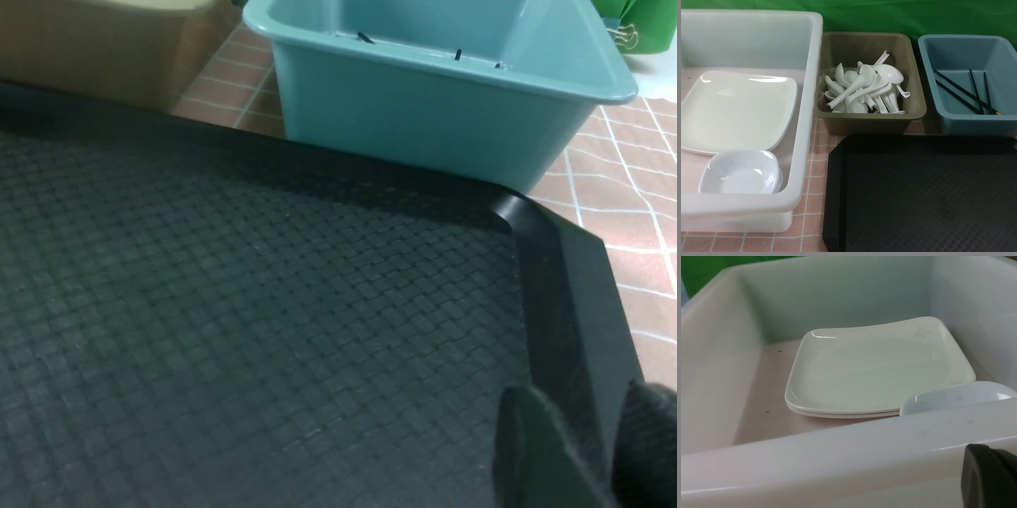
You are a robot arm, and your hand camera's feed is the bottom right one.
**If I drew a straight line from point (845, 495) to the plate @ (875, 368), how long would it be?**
~0.321 m

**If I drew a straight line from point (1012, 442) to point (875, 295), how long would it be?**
~0.471 m

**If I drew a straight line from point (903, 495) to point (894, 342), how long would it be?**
~0.387 m

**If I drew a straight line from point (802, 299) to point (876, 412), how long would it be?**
~0.308 m

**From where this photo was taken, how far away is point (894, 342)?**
Its depth is about 0.515 m.

